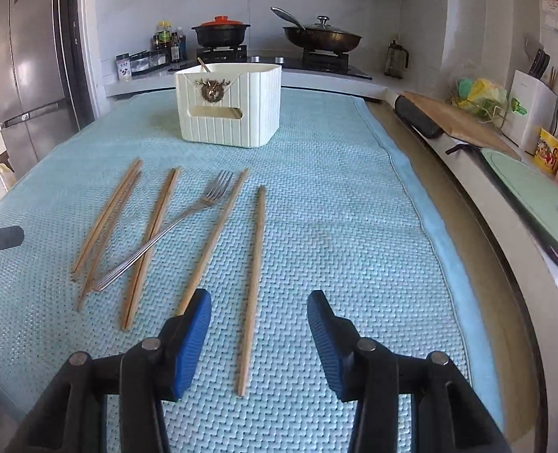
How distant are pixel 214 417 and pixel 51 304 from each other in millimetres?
182

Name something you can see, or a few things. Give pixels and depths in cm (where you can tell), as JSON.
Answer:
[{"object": "chopsticks", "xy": [255, 273], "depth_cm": 21.2}, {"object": "fridge", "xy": [33, 60]}]

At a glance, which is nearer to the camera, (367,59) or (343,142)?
(343,142)

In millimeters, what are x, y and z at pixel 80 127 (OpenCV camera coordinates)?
(-789, -408, 742)

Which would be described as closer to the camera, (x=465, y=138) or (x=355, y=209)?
(x=355, y=209)

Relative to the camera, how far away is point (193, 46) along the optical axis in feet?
3.466

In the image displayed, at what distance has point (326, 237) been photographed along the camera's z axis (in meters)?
0.252

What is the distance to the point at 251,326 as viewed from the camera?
0.175 meters

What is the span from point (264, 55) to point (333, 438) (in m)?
1.380

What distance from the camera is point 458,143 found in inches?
13.41

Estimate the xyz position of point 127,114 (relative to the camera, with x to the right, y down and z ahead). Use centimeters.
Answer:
(-40.4, -30.8, 55.6)

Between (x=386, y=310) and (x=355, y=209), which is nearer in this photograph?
(x=386, y=310)

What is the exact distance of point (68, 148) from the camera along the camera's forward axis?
41.1 cm

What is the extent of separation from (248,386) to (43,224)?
1.087ft

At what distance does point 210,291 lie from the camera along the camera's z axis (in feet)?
0.652

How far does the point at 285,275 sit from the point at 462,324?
17.8 centimetres

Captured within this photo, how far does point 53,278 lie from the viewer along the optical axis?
0.181 m

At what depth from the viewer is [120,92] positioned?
2.371ft
